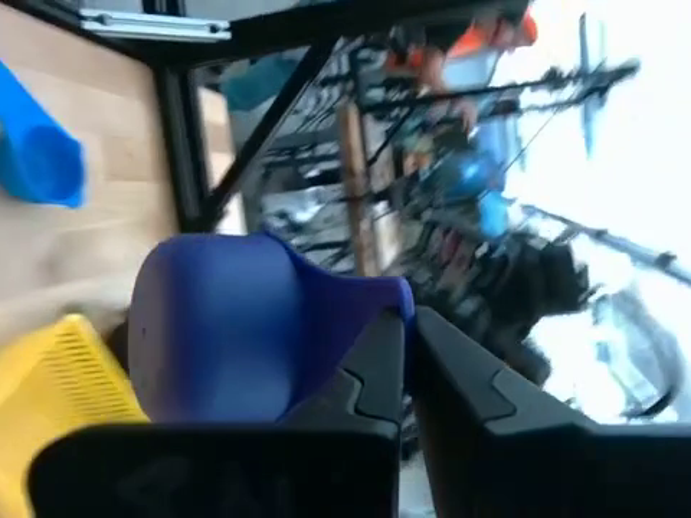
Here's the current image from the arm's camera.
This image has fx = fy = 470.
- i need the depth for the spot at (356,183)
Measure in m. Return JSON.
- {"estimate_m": 1.745}
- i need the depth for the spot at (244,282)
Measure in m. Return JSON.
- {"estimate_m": 0.144}
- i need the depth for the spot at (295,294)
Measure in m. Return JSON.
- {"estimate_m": 0.148}
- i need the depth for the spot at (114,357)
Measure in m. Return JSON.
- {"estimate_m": 0.433}
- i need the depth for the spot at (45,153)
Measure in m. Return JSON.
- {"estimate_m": 0.376}
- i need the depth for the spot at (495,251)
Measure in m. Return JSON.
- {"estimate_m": 0.281}
